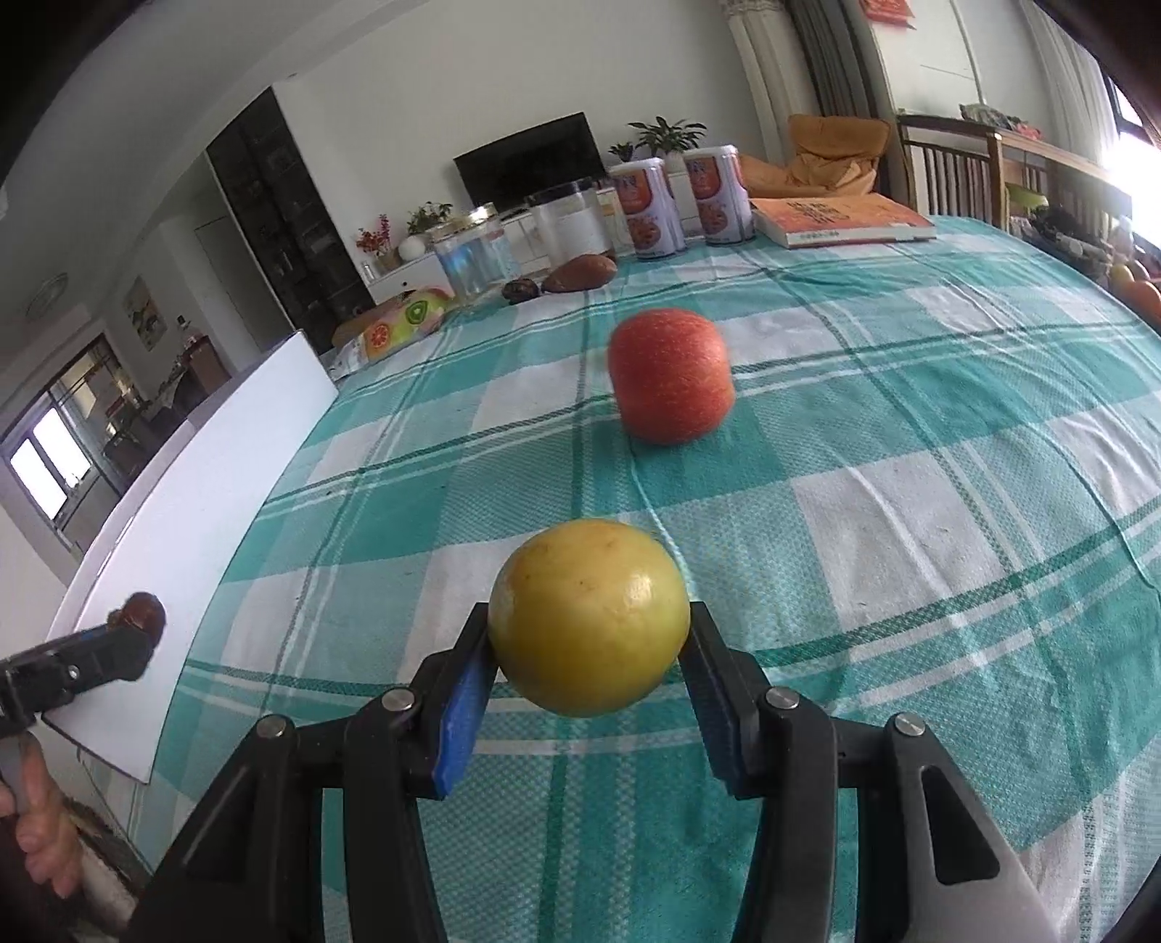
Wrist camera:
Operator: where is the red apple relative to the camera? answer as x, y, z in centimetres, using x forward, y right, z down.
Robot: (18.4, 3.4, -6.2)
